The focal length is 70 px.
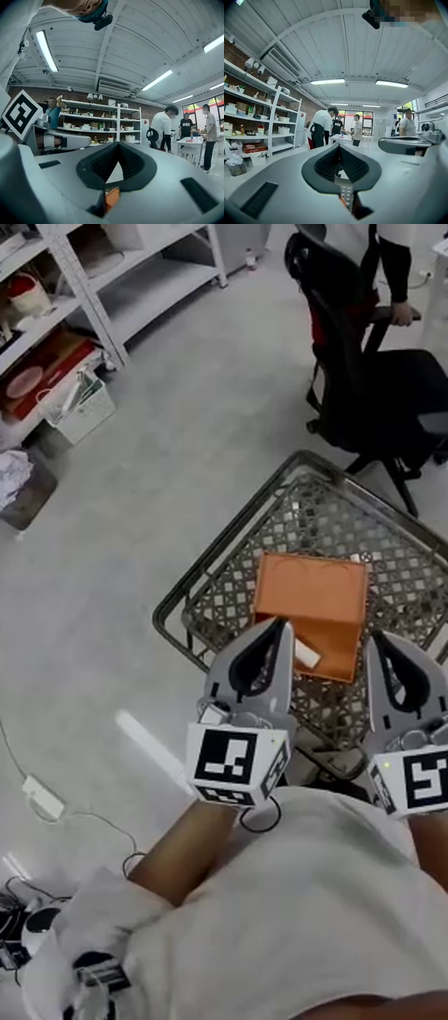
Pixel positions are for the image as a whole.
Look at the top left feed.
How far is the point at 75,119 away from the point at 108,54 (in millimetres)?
2441

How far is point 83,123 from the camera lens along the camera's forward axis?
8.187 feet

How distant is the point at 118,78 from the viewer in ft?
7.404

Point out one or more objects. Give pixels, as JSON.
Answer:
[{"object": "orange box", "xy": [112, 198]}]

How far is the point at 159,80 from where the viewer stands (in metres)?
1.582

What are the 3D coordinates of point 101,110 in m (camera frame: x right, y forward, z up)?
(-0.455, 2.790, 0.046)

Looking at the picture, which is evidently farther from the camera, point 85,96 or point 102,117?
point 85,96

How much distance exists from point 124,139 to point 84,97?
8.081ft

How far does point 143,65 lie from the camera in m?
1.545

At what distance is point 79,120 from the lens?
2476 millimetres

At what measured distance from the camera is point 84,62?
1.615 metres

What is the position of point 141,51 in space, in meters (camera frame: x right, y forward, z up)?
(0.676, 1.158, 1.483)

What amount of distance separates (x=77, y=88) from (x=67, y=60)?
1207 mm

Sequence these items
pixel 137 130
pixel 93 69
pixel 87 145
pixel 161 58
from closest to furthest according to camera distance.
pixel 87 145 → pixel 161 58 → pixel 93 69 → pixel 137 130

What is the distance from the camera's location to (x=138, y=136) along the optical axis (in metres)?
2.522

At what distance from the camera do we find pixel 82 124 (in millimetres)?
2471

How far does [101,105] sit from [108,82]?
83.3 cm

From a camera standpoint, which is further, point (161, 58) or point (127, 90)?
point (127, 90)
